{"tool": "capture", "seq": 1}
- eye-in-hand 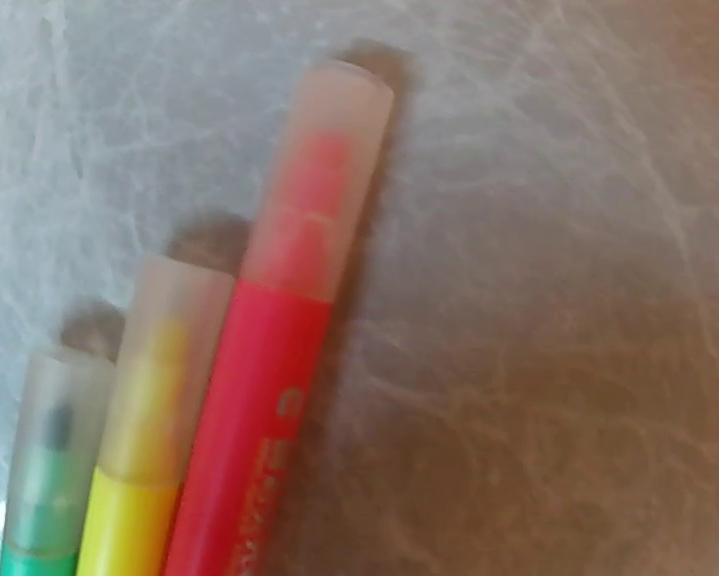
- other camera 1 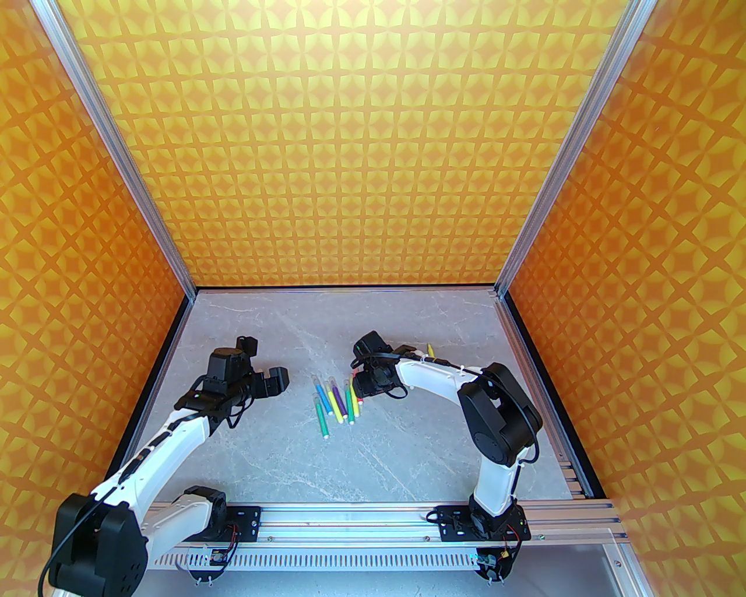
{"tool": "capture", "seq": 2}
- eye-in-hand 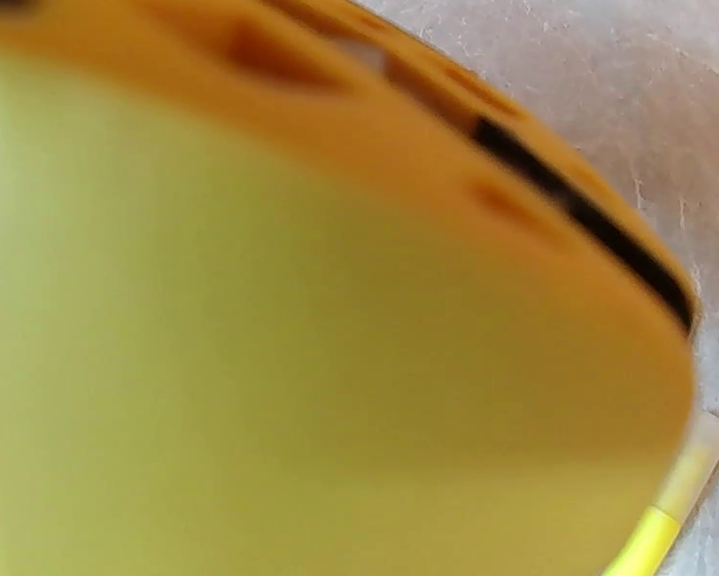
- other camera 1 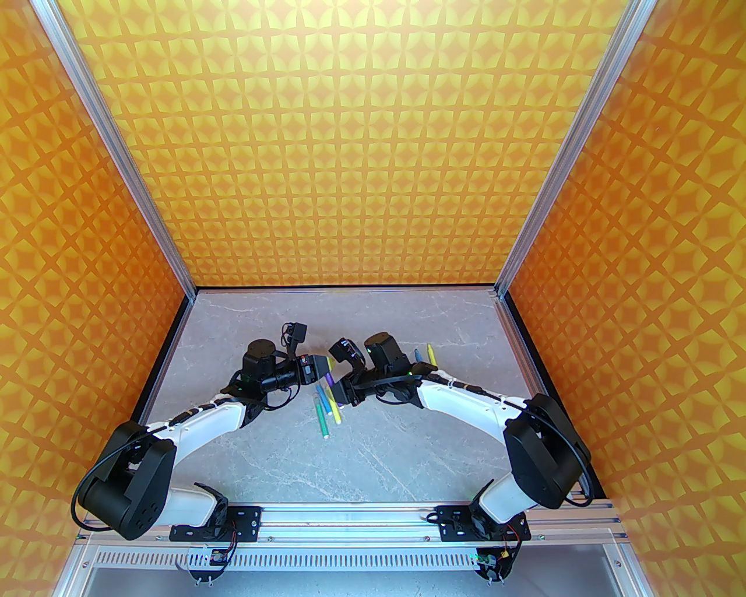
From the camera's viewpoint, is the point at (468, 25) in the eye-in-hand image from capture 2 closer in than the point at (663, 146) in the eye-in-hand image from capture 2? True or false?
False
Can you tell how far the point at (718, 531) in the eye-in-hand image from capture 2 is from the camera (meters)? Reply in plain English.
0.178 m from the camera.
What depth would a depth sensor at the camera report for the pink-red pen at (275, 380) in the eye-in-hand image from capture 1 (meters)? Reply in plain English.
About 0.100 m.
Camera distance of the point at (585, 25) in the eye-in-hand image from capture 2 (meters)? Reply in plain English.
It's 0.305 m away.
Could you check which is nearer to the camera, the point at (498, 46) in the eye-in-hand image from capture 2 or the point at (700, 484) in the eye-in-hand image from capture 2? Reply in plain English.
The point at (700, 484) in the eye-in-hand image from capture 2 is closer.
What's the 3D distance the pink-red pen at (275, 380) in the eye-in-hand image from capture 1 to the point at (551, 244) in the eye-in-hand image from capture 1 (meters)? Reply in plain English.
Around 0.051 m.
